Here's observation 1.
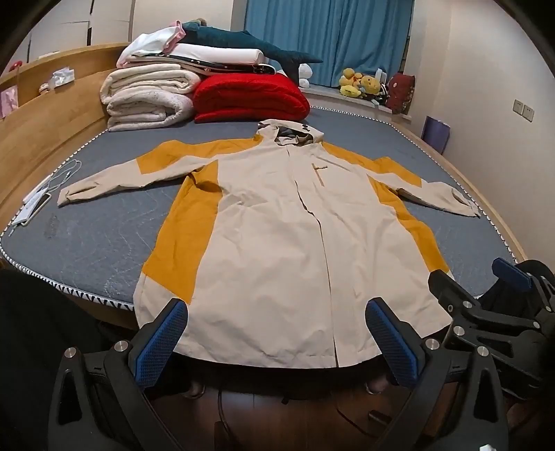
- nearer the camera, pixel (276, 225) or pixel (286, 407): pixel (276, 225)
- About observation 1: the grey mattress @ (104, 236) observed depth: 14 inches
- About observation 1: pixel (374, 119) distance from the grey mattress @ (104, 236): 73 inches
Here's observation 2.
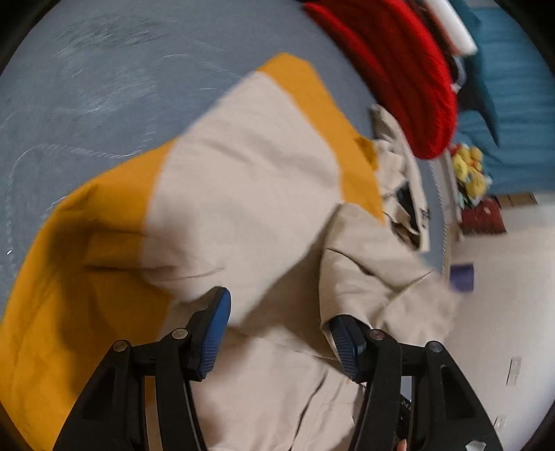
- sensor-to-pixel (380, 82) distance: 17 inches
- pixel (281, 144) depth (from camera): 7 inches
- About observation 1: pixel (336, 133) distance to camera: 38 inches
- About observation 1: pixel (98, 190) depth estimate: 18 inches
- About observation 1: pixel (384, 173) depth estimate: 26 inches
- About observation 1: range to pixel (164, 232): 14 inches
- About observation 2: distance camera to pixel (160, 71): 5 inches
